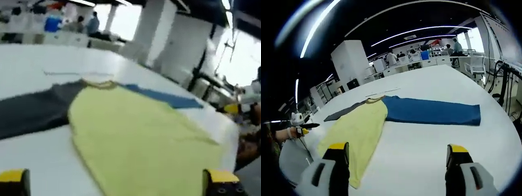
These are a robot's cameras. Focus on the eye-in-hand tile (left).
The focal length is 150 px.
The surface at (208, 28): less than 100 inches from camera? no
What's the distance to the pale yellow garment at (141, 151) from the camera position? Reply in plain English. I'd say 9.9 inches.
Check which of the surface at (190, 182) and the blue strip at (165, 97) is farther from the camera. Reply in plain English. That would be the blue strip at (165, 97).
